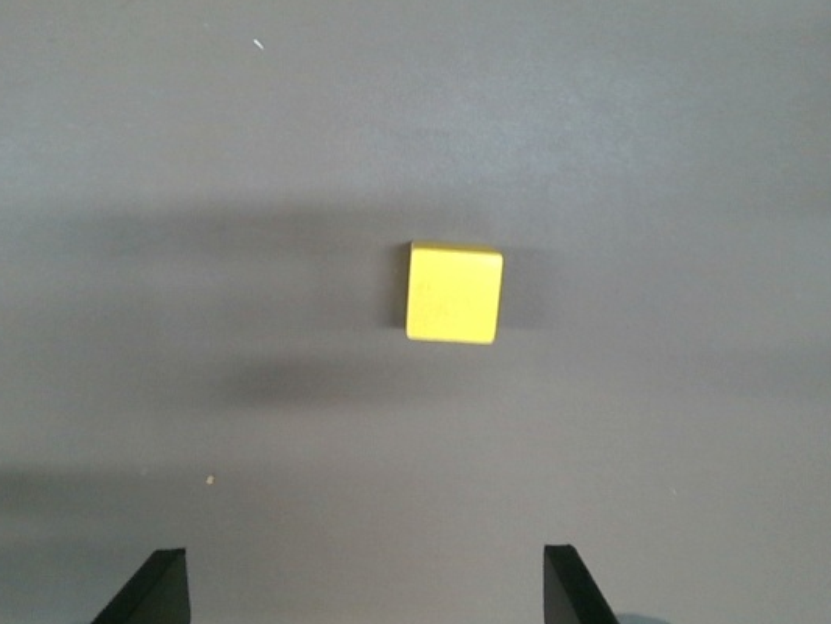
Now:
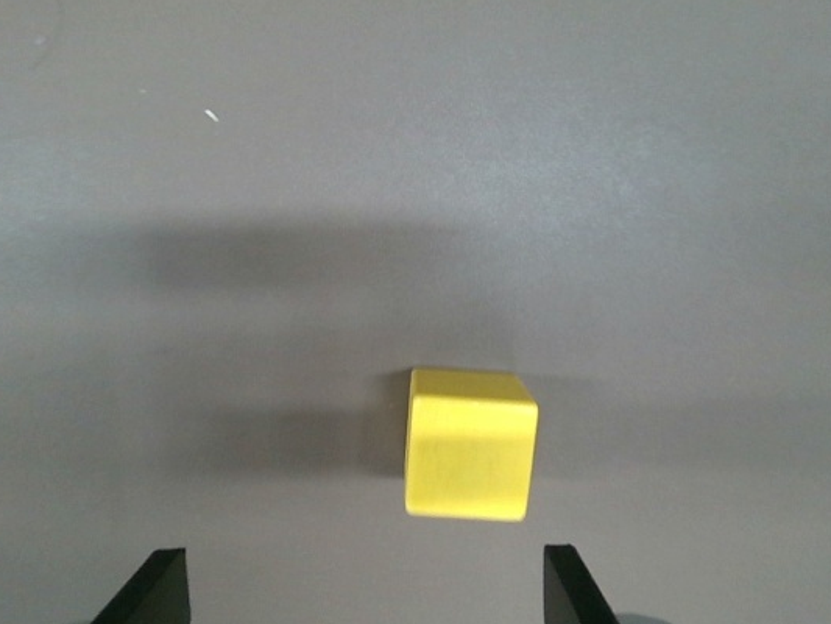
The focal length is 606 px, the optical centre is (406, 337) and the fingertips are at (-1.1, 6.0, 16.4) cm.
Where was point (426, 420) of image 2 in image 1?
[421, 265]
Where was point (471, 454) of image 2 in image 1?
[454, 291]
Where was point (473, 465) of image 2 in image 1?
[455, 300]
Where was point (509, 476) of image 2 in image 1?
[481, 308]
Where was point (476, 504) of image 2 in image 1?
[458, 330]
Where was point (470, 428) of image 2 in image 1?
[453, 272]
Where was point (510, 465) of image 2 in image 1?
[483, 299]
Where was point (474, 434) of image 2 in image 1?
[456, 276]
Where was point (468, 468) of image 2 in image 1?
[452, 302]
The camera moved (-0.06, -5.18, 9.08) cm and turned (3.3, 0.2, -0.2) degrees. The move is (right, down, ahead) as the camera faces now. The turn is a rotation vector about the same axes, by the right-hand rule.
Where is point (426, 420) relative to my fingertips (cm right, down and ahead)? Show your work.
Same point in image 1: (421, 265)
Lens distortion: small
With the camera's turn undone = (421, 265) rotated by (-3.3, -0.2, 0.2) degrees = (419, 300)
Disparity in y = 300 - 420 = -120 px
Pixels from centre = 300 - 337 = -37 px
Depth = (focal length * move down - pixels from centre * move ahead) / disparity = (606 * (-5.18) - (-37) * 9.08) / (-120) = (-3139.08 - (-335.96)) / (-120) = -2803.12 / (-120) = 23.4 cm
Right of the camera = (x - centre x) * depth / focal length = (426 - 406) * 23.4 / 606 = 0.8 cm
Down from the camera = (y - centre y) * depth / focal length = (420 - 337) * 23.4 / 606 = 3.2 cm
Offset = (right, down, depth) - fingertips = (0.8, 3.2, 23.4) - (-1.1, 6.0, 16.4) = (1.9, -2.8, 7.0) cm
Would the fingertips close on that exact spot? no
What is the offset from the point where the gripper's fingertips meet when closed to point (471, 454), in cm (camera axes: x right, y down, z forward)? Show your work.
Same point in image 1: (454, 291)
Lens distortion: small
With the camera's turn undone = (454, 291) rotated by (-3.3, -0.2, 0.2) degrees = (452, 326)
Disparity in y = 326 - 454 = -128 px
Pixels from centre = 326 - 337 = -11 px
Depth = (focal length * move down - pixels from centre * move ahead) / disparity = (606 * (-5.18) - (-11) * 9.08) / (-128) = (-3139.08 - (-99.88)) / (-128) = -3039.2 / (-128) = 23.7 cm
Right of the camera = (x - centre x) * depth / focal length = (471 - 406) * 23.7 / 606 = 2.5 cm
Down from the camera = (y - centre y) * depth / focal length = (454 - 337) * 23.7 / 606 = 4.6 cm
Offset = (right, down, depth) - fingertips = (2.5, 4.6, 23.7) - (-1.1, 6.0, 16.4) = (3.6, -1.4, 7.3) cm
Would the fingertips close on that exact spot? no
